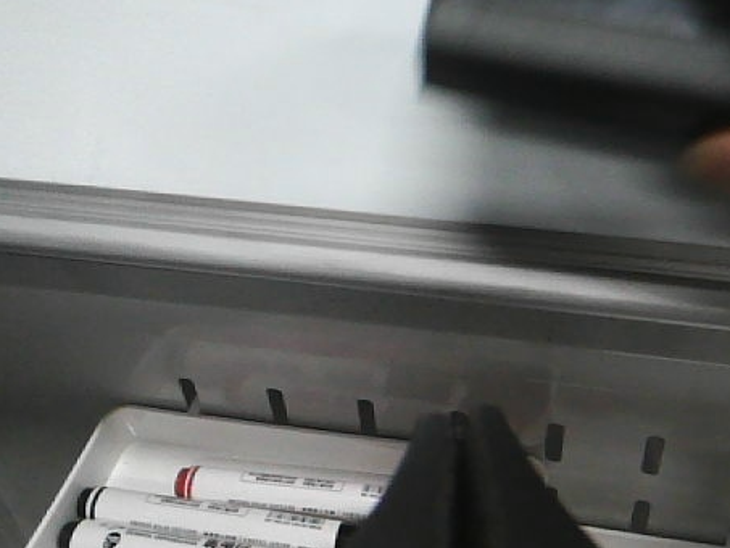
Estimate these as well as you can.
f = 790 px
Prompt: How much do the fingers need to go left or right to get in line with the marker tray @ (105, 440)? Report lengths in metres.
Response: left: 0.153 m

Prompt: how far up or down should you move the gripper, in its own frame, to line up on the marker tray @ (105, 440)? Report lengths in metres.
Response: down: 0.125 m

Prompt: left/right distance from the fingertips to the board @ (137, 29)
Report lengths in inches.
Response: left: 3.9 in

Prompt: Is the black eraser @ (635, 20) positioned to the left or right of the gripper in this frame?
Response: right

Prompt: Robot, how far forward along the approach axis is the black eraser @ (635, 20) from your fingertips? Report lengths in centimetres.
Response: about 6.3 cm

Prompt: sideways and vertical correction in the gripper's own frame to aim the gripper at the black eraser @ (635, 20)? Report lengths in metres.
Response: right: 0.034 m and up: 0.059 m

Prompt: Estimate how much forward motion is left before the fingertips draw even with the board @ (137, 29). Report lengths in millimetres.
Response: about 159 mm

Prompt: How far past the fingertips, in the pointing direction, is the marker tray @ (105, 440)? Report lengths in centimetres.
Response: about 19.7 cm

